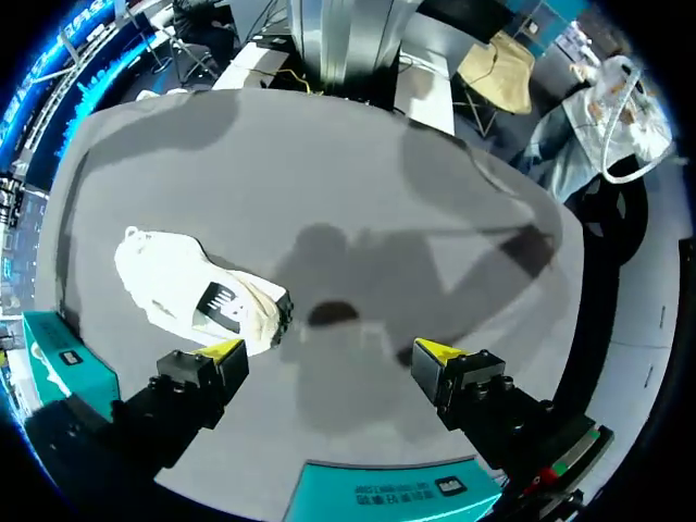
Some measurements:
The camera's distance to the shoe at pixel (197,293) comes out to 20.3 centimetres.
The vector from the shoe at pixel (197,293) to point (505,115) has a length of 243.2 centimetres.
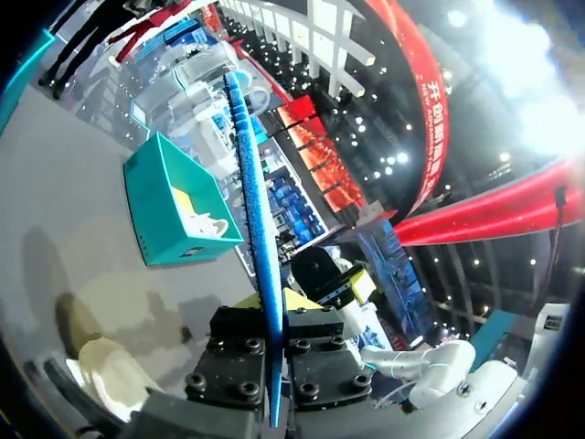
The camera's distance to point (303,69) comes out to 605.4 centimetres.
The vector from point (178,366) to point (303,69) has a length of 857.5 centimetres.
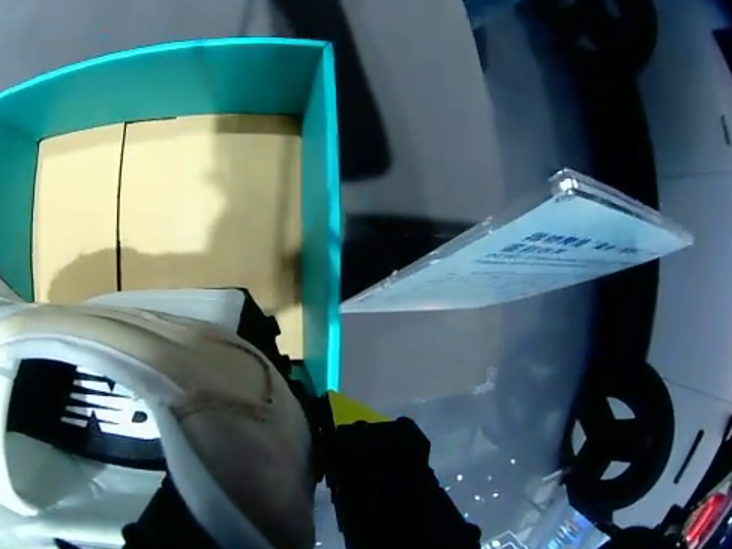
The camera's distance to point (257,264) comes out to 32.8 centimetres.
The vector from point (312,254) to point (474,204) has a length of 25.1 centimetres.
